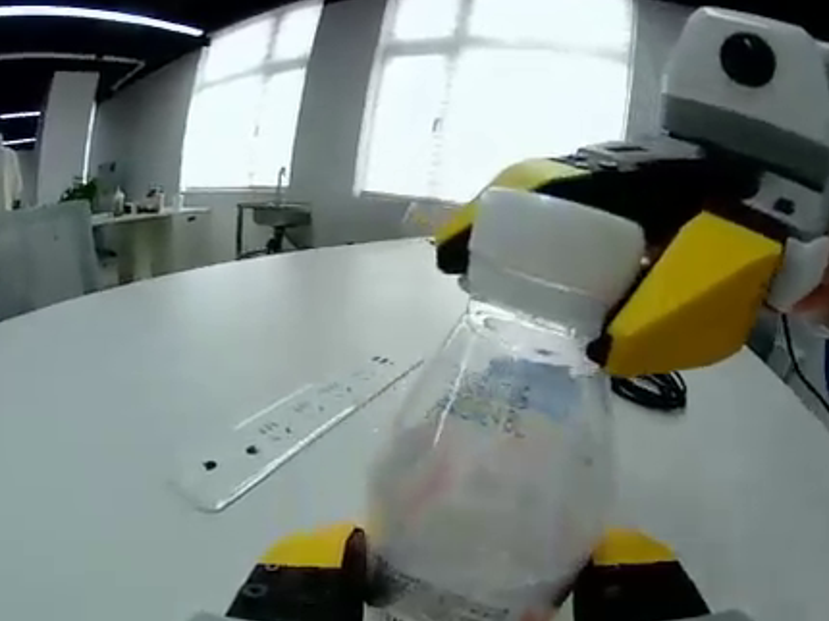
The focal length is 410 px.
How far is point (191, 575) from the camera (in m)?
0.14
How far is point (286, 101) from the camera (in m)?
2.63
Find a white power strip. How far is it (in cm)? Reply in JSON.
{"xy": [220, 471], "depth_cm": 21.9}
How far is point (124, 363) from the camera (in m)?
0.31
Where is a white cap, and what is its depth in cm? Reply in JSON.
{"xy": [556, 259], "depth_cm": 6.4}
